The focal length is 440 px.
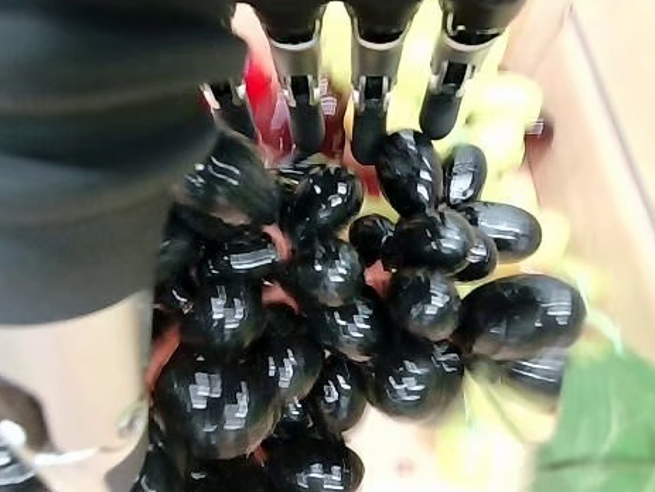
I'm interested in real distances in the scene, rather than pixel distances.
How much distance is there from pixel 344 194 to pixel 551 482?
195mm

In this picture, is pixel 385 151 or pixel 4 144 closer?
pixel 4 144

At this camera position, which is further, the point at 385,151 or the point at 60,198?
the point at 385,151

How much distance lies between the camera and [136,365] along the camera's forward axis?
7.0cm

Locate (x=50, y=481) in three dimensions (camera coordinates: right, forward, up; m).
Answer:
(-0.045, 0.070, -0.038)

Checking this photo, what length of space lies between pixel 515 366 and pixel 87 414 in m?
0.114

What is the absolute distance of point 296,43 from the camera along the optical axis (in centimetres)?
11.6

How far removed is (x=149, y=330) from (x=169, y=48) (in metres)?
0.043

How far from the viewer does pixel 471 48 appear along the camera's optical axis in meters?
0.120

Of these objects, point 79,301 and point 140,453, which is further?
point 140,453

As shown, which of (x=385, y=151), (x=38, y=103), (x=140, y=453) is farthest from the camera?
(x=385, y=151)

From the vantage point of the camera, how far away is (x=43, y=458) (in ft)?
0.220

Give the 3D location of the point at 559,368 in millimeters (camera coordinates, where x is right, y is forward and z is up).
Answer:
(71, 137, -37)

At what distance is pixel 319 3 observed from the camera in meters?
0.086

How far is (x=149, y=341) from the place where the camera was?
0.073 meters

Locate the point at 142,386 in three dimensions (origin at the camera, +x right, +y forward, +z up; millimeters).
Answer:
(-31, 73, -24)

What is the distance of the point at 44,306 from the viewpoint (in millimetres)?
56

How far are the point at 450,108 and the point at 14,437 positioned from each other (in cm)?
13.7

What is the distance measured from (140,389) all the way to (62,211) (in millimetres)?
36

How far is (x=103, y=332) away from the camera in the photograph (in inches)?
2.43

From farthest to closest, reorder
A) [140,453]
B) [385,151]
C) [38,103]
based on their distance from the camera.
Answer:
1. [385,151]
2. [140,453]
3. [38,103]

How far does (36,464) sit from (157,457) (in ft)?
0.092

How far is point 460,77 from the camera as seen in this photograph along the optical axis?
133 mm
